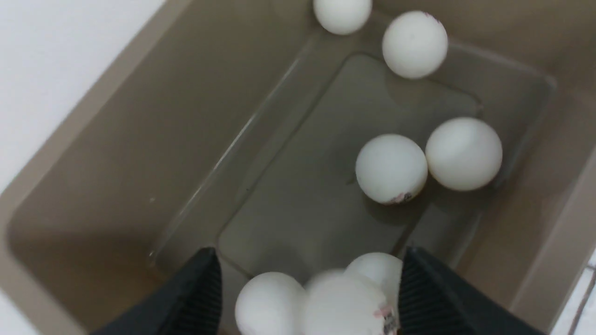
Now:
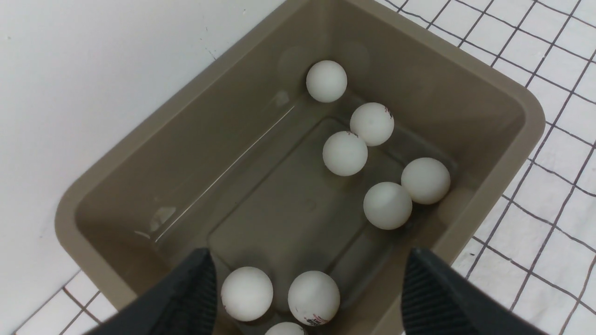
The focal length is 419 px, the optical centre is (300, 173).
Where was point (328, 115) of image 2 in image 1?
[354, 51]
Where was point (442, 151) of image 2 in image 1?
[527, 66]
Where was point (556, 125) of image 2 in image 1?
out of view
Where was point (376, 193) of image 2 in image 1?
[443, 137]
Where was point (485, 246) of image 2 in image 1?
out of view
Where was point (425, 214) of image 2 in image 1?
[520, 159]
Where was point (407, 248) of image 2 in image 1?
[503, 212]
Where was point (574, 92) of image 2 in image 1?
out of view
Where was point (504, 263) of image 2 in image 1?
out of view
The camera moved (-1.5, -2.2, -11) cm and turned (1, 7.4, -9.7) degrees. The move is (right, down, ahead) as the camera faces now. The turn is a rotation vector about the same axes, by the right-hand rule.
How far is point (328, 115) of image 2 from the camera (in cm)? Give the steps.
Same point in image 1: (354, 51)
Lens distortion: small
Corrected for the turn = (354, 51) rotated by (-1, -7.4, 9.7) degrees = (319, 66)
Parallax in y = 66 − 115 = -49 px
Pixels from centre = 66 − 173 = -107 px
Depth = (focal length × move down − pixels from centre × move ahead) / parallax = (419 × (-2.2) − (-107) × (-11)) / (-49) = (-921.8 − 1177) / (-49) = -2098.8 / (-49) = 42.8 cm
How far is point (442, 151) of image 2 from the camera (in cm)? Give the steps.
Same point in image 1: (527, 66)
Lens distortion: small
Corrected for the turn = (527, 66) rotated by (-1, -7.4, 9.7) degrees = (474, 113)
Parallax in y = 113 − 151 = -38 px
Pixels from centre = 113 − 173 = -60 px
Depth = (focal length × move down − pixels from centre × move ahead) / parallax = (419 × (-2.2) − (-60) × (-11)) / (-38) = (-921.8 − 660) / (-38) = -1581.8 / (-38) = 41.6 cm
